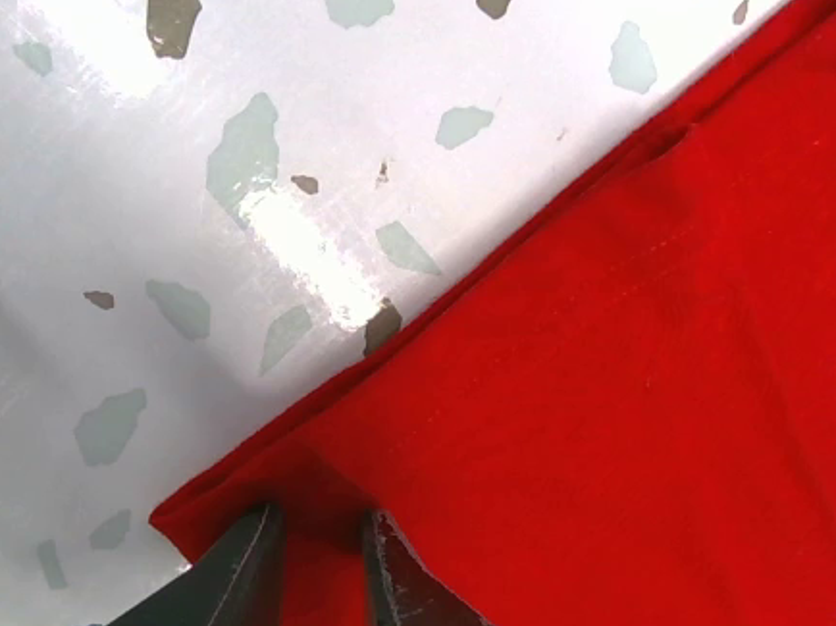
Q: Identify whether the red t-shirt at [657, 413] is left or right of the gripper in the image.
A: Right.
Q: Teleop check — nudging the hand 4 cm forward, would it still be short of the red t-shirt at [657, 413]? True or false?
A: False.
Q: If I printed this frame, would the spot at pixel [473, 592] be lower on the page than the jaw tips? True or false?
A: True.
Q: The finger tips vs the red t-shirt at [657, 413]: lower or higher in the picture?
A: Lower.
